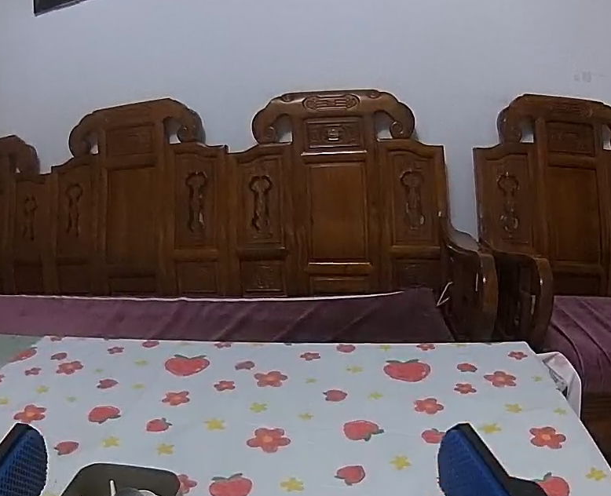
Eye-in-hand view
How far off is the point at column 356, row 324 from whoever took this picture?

about 1.281 m

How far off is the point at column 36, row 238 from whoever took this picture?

about 1.662 m

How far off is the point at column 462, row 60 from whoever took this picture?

about 1.472 m

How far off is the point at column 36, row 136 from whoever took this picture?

about 1.687 m

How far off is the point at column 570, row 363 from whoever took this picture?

about 0.932 m

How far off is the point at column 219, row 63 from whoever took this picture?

about 1.567 m

